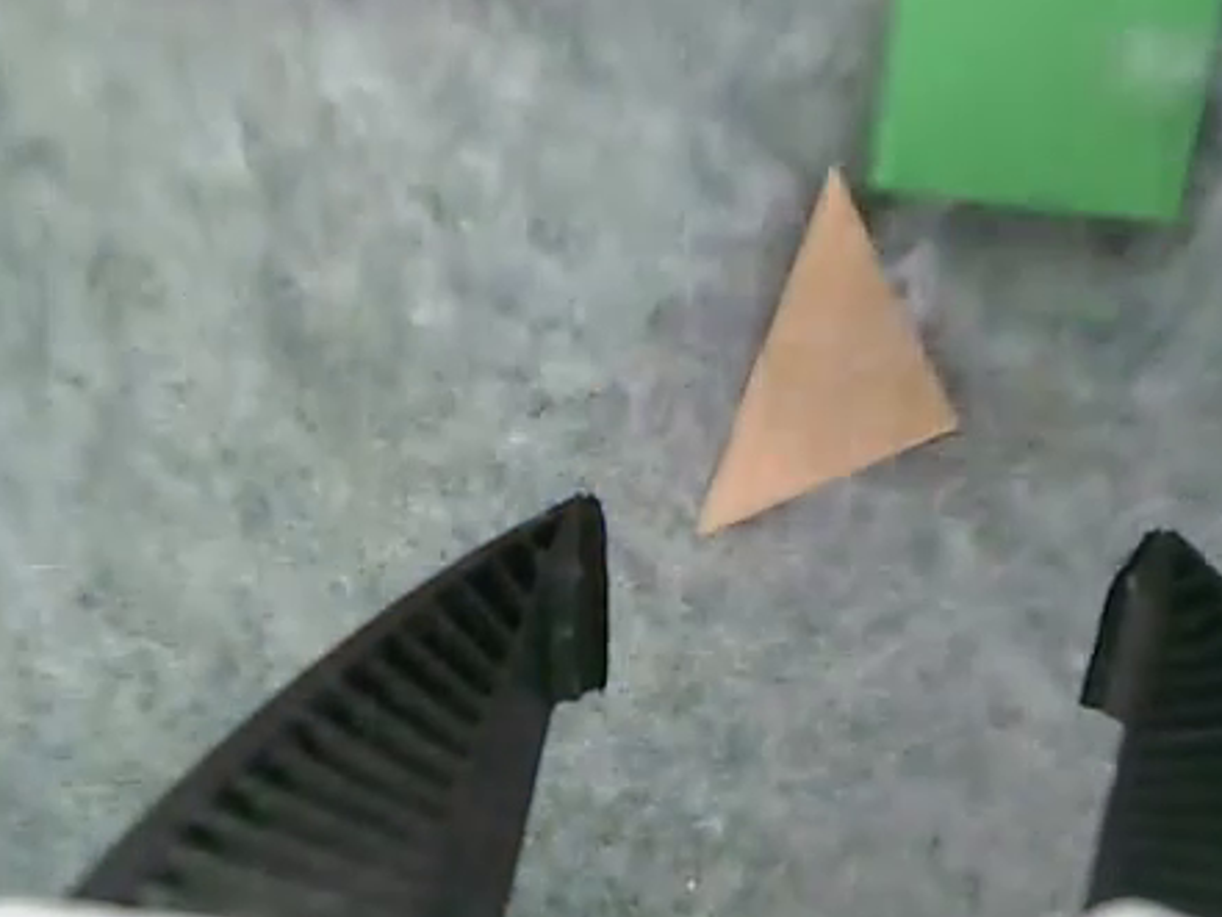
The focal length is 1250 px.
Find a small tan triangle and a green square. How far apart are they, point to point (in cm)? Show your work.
Small tan triangle: pixel (843, 397), depth ≈ 15.4 cm
Green square: pixel (1057, 9), depth ≈ 13.7 cm
Offset across the image ≈ 4.8 cm
Depth offset = 15.4 - 13.7 = 1.7 cm
Distance = √(offset across the image² + depth offset²) = √(4.8² + 1.7²) = 5.1 cm
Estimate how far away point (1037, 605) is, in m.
0.17
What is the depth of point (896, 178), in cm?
14.3
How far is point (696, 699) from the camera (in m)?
0.17
